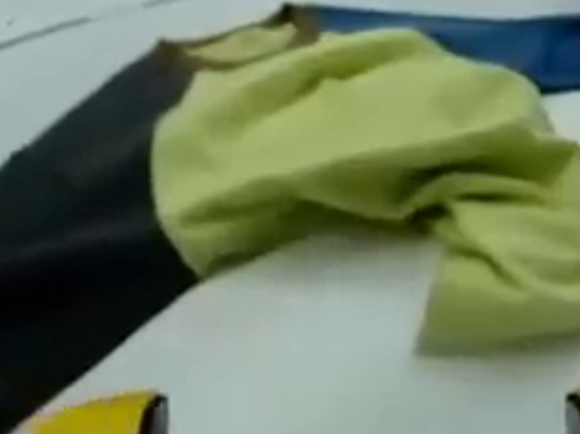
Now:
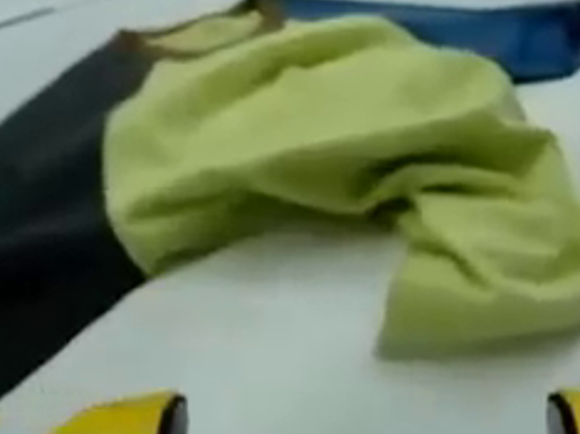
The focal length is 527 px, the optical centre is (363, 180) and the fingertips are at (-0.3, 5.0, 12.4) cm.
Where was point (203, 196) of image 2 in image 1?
[254, 203]
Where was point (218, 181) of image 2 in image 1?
[269, 189]
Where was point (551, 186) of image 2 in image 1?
[577, 195]
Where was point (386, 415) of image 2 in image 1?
[419, 413]
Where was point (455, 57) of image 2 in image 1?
[485, 71]
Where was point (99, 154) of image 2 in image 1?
[148, 161]
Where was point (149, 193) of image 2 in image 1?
[204, 200]
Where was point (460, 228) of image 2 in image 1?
[494, 233]
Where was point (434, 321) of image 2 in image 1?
[467, 321]
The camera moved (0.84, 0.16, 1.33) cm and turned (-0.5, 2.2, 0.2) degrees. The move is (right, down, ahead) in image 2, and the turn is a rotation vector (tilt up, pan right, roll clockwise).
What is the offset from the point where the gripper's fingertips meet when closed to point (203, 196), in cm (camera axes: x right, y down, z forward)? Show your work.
Match in image 1: (254, 203)
Lens distortion: too large to triangulate
Depth by eye ≈ 20.4 cm
Right of the camera ≈ -6.4 cm
Down from the camera ≈ 0.6 cm
From the fingertips = (right, down, depth) - fingertips = (-6.4, 0.6, 20.4) - (-0.3, 5.0, 12.4) = (-6.1, -4.4, 8.0) cm
Between the fingers? no
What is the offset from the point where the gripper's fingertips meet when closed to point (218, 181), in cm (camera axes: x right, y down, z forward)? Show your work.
Match in image 1: (269, 189)
Lens distortion: too large to triangulate
Depth by eye ≈ 20.3 cm
Right of the camera = (x - centre x) · depth / focal length = (218 - 363) · 20.3 / 527 = -5.6 cm
Down from the camera = (y - centre y) · depth / focal length = (181 - 180) · 20.3 / 527 = 0.0 cm
From the fingertips = (right, down, depth) - fingertips = (-5.6, 0.0, 20.3) - (-0.3, 5.0, 12.4) = (-5.3, -5.0, 7.9) cm
Between the fingers? no
